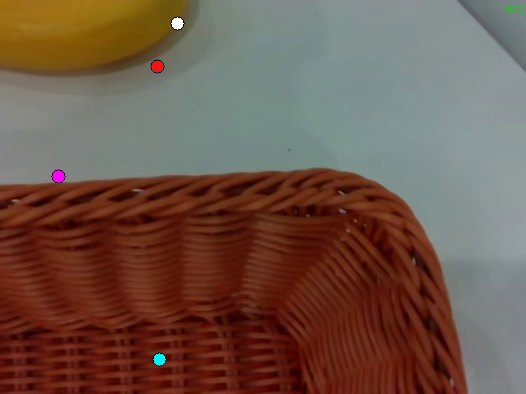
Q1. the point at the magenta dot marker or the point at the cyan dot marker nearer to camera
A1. point at the cyan dot marker

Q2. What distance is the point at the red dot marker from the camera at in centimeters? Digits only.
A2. 25.6

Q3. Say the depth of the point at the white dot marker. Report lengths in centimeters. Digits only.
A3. 26.1

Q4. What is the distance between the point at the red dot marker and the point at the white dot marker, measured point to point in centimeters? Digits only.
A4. 2.6

